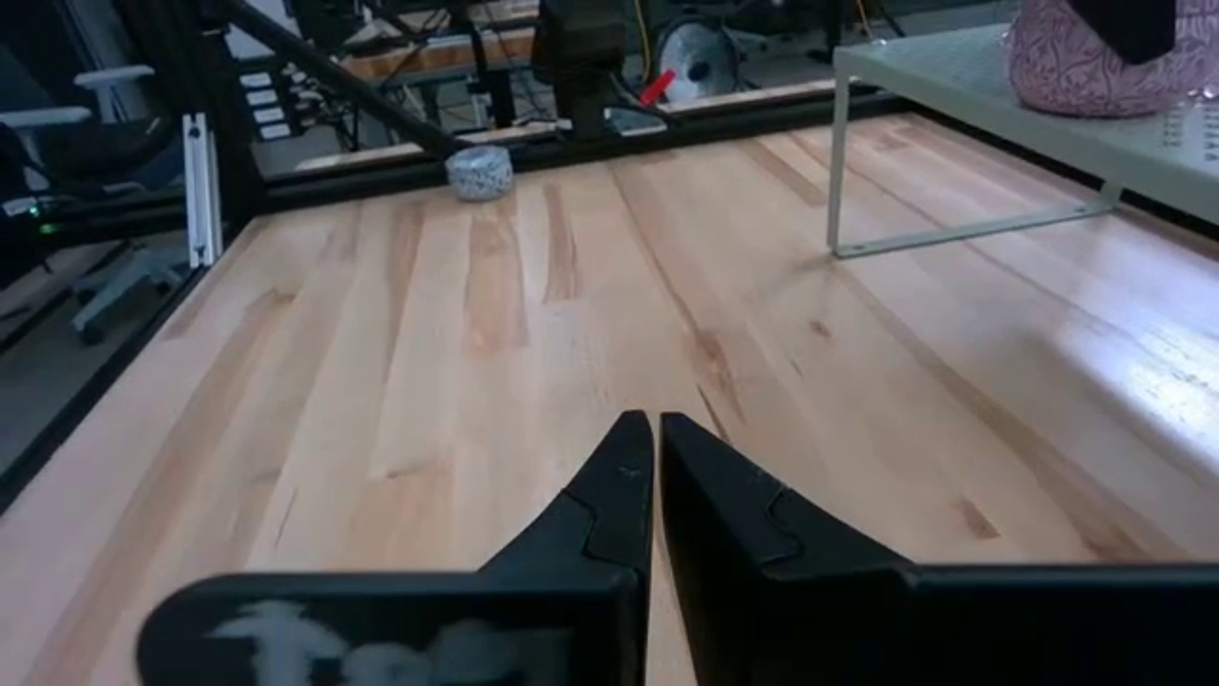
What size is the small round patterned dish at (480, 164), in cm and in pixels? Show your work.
Physical size ~ 6.2 cm
Edge pixels: (448, 180), (512, 167)
Size in the image = sqrt((512 - 448)**2 + (180 - 167)**2) = 65 px
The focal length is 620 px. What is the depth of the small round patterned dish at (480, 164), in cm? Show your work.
Distance from the camera = focal length * physical size / size in the image = 620 * 6.2 / 65 = 59.1 cm
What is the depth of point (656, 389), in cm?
33.7
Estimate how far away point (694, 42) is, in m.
3.216
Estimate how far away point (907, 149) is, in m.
0.593
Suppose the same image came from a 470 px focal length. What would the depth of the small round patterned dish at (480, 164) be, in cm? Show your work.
Distance from the camera = focal length * physical size / size in the image = 470 * 6.2 / 65 = 44.8 cm
